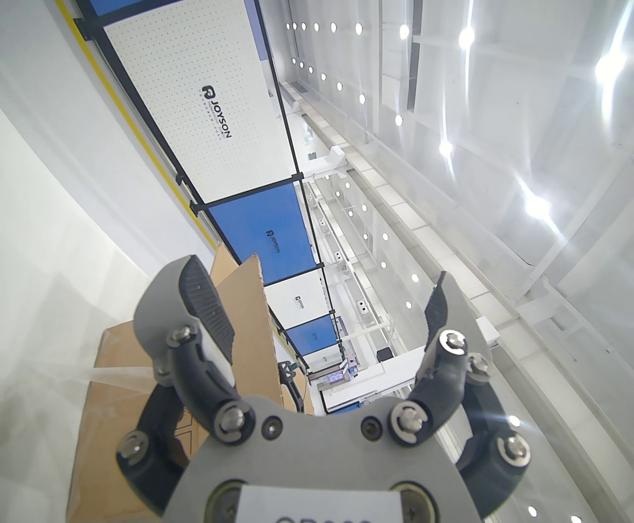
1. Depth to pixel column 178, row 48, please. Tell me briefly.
1.55 m, roughly.
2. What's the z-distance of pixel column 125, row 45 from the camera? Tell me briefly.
Around 1.44 m.
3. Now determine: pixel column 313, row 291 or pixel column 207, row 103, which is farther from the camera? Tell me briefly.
Pixel column 313, row 291, I'd say.
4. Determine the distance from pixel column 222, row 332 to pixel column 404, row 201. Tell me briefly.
Approximately 7.62 m.
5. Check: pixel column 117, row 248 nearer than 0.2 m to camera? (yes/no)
No
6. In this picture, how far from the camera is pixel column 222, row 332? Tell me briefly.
I'd estimate 0.10 m.
